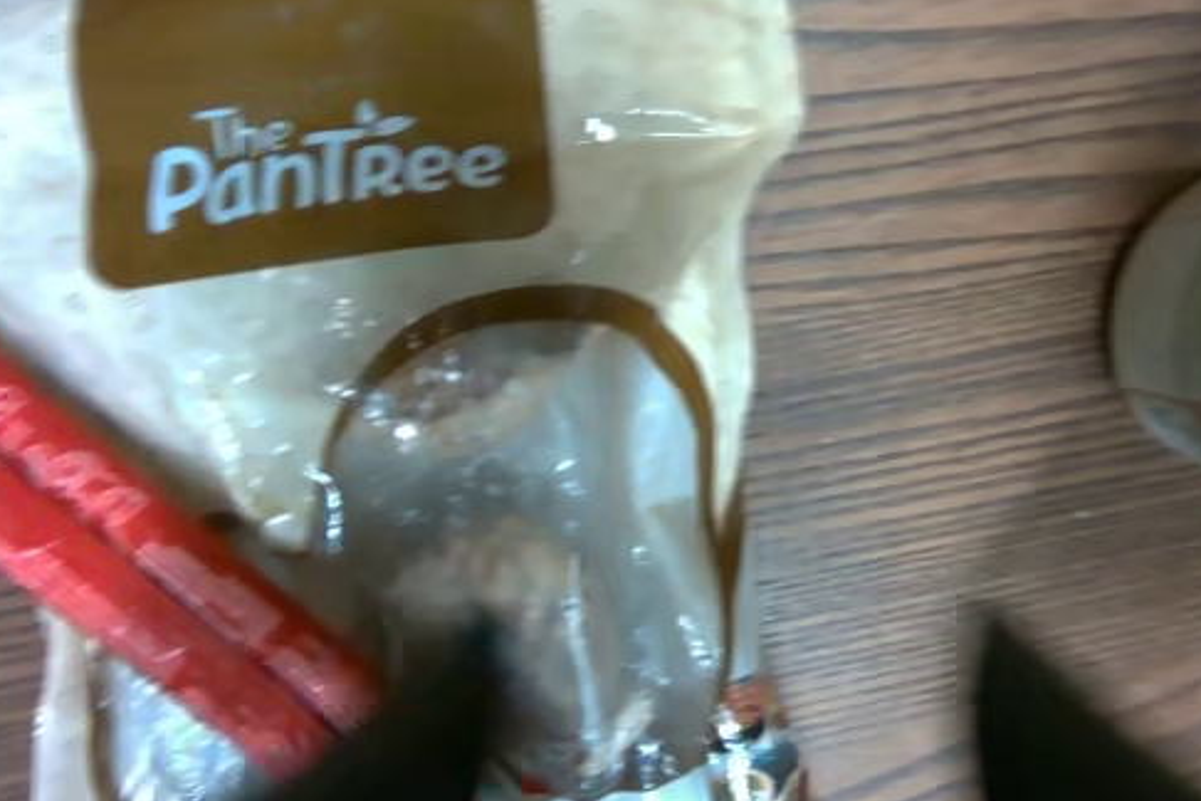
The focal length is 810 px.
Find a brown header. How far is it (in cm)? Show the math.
Position in the image: (310, 82)
Edge pixels: (82, 103), (540, 68)
Apparent span = sqrt((540 - 82)**2 + (103 - 68)**2) = 459 px
Physical span ~ 6.8 cm
Distance = focal length * physical span / apparent span = 810 * 6.8 / 459 = 12.0 cm
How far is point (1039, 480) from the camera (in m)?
0.182
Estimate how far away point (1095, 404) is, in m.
0.180
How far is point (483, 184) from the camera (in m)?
0.121
